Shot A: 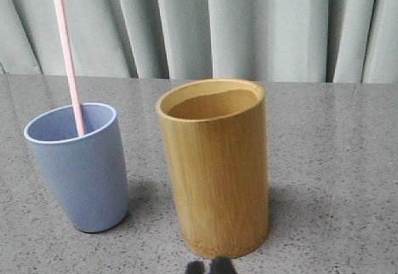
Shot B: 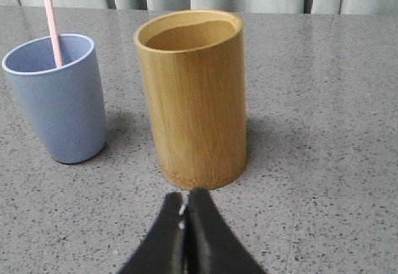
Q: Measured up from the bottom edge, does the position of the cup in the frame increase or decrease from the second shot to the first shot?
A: Decrease.
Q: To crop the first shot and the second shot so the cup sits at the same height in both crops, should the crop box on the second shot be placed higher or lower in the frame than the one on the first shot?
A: Higher.
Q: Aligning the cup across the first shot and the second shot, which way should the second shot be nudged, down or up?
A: Down.
